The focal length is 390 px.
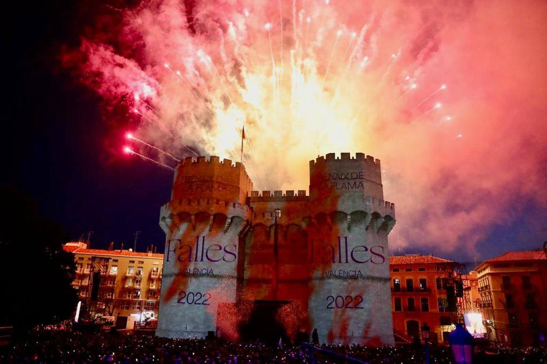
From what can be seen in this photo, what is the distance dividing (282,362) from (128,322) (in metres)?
45.7

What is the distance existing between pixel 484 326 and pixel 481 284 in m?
7.77

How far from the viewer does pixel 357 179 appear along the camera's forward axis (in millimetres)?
31719

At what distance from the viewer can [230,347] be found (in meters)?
19.8

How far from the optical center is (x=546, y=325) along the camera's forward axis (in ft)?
159

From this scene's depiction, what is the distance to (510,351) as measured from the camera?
25.7 meters

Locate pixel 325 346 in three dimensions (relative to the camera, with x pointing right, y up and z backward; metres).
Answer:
(2.98, -9.42, -22.53)

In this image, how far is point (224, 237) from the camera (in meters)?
32.8

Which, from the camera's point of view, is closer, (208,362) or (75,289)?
(208,362)

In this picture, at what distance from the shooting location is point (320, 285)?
30344 mm

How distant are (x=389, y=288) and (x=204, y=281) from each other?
14.7 metres

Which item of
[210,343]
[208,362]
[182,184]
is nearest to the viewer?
[208,362]

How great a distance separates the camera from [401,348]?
71.8 ft

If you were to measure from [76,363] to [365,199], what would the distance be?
22.6 meters

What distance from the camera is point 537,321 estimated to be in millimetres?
49438

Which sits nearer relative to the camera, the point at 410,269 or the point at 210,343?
the point at 210,343

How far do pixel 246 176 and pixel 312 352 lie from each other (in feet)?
67.7

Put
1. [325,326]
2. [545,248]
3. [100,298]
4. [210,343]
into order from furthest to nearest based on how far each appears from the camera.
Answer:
[100,298]
[545,248]
[325,326]
[210,343]

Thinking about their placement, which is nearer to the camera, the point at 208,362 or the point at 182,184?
the point at 208,362

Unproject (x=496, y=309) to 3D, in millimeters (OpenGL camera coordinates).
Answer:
(30919, -17648, -54719)

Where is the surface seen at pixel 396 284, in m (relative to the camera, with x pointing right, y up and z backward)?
(18.23, -15.14, -58.47)

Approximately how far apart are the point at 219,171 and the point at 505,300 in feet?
144

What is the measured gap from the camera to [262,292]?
33906mm
